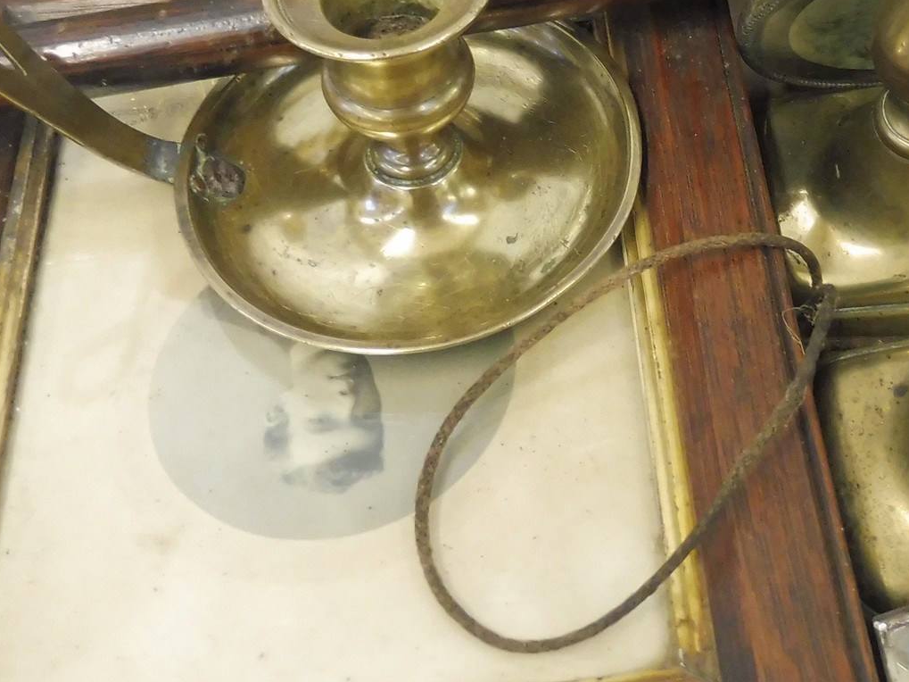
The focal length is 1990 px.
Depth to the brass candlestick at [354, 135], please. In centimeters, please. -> 50.2 centimeters
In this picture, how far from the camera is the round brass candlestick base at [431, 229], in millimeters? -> 491 millimeters
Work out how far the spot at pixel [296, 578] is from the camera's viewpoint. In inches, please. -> 17.6 inches
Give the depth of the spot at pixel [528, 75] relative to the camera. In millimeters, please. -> 521 millimeters
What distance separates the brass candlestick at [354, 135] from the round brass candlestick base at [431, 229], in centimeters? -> 3.3 centimeters
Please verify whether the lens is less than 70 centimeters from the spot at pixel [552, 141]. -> yes
